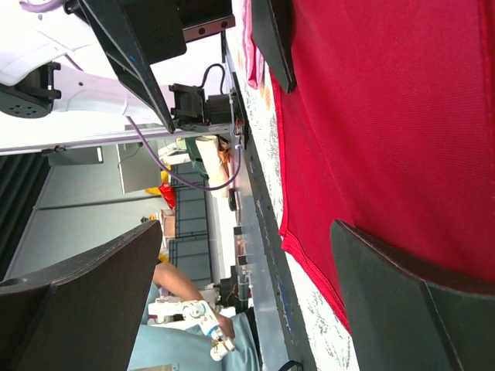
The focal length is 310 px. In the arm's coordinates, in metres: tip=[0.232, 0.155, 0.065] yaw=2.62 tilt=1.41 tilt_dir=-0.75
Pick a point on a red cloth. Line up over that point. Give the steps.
Red cloth: at (385, 121)
Where the gripper would land: (353, 215)
Offset right in the image ≈ 0.004 m
Offset up in the image ≈ 0.054 m
Image right, in the arm's axes = (cos(yaw), sin(yaw)) = (cos(2.62), sin(2.62)) = (-0.867, 0.498)
Image up, in the arm's axes = (-sin(yaw), cos(yaw)) = (-0.498, -0.867)
Move = offset right · image right + offset up · image up = 0.004 · (-0.867, 0.498) + 0.054 · (-0.498, -0.867) = (-0.030, -0.045) m
Goal = tip + move = (0.232, 0.155) + (-0.030, -0.045) = (0.202, 0.110) m
Distance to move = √((-0.030)² + (-0.045)²) = 0.054 m
Already lined up (within 0.02 m)? 0.054 ≥ 0.02, so no
